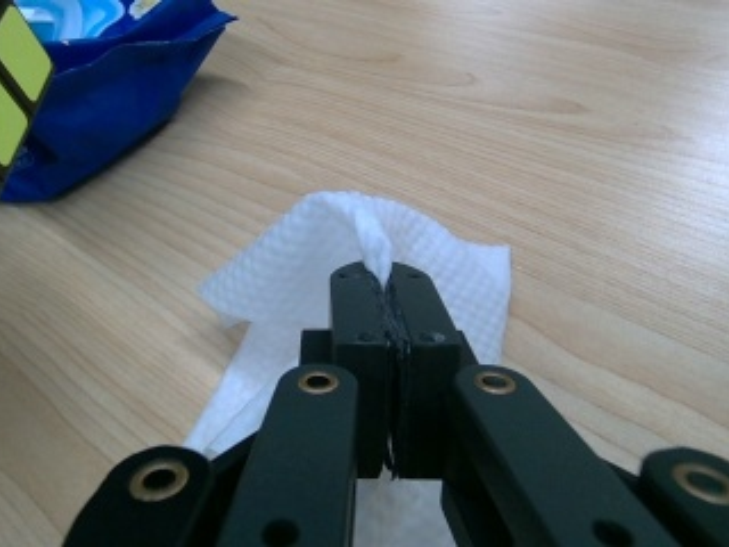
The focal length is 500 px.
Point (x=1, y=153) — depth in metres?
It's roughly 0.111 meters from the lens.

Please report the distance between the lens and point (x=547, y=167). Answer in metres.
Somewhere near 0.196 meters.

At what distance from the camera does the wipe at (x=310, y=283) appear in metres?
I'd estimate 0.140 meters.

